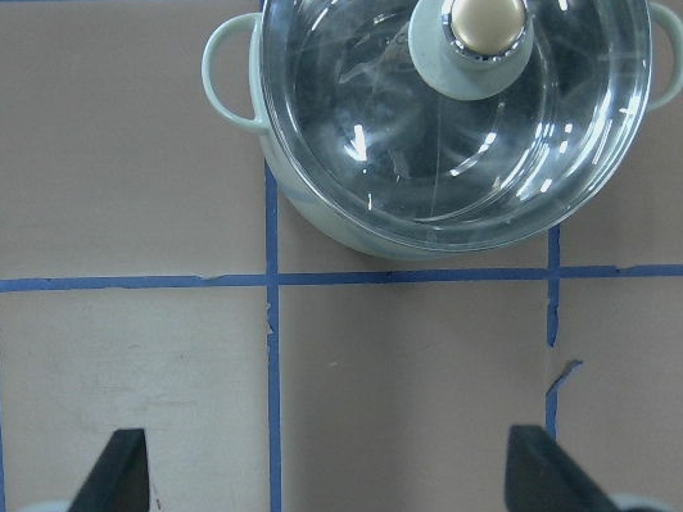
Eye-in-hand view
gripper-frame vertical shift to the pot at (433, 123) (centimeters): 10 up
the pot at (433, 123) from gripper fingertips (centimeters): 30
